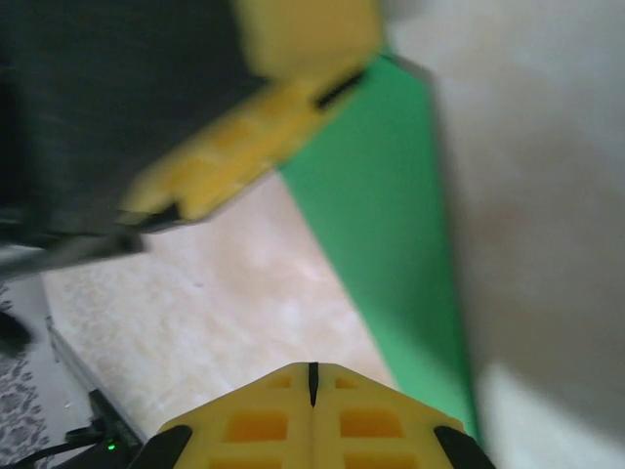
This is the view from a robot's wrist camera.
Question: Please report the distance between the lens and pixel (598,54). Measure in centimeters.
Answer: 6.9 centimeters

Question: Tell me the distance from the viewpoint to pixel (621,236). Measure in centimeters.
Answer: 7.2 centimeters

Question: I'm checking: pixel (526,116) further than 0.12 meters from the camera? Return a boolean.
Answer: false

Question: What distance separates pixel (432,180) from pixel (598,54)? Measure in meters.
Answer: 0.040 meters

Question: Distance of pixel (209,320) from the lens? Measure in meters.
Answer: 0.200 meters

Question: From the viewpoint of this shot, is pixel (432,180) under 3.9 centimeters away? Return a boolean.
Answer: false

